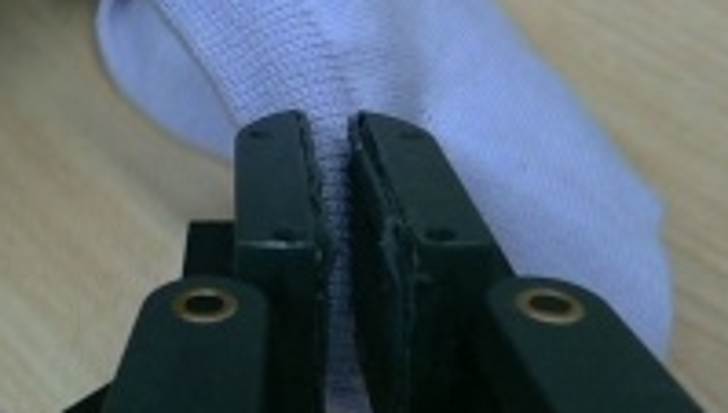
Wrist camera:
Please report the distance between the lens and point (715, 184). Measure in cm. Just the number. 15.9
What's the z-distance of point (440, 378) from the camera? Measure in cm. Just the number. 7.9
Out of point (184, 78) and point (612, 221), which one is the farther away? point (184, 78)
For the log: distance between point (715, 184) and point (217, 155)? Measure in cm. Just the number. 9.4
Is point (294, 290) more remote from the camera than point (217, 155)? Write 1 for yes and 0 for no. 0
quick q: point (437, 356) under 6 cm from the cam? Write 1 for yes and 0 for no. 0
